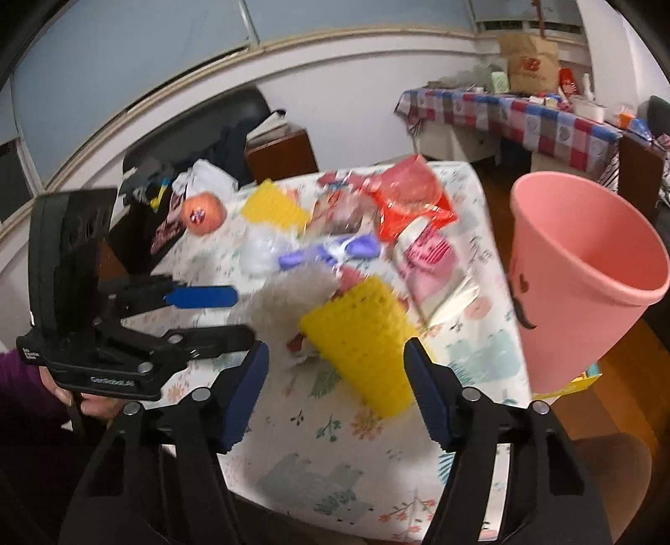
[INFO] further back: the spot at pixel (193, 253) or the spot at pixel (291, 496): spot at pixel (193, 253)
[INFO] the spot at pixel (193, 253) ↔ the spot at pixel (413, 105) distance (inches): 59.2
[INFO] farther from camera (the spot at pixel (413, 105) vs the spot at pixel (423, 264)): spot at pixel (413, 105)
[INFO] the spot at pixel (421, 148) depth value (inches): 59.4
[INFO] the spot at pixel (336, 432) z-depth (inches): 5.6
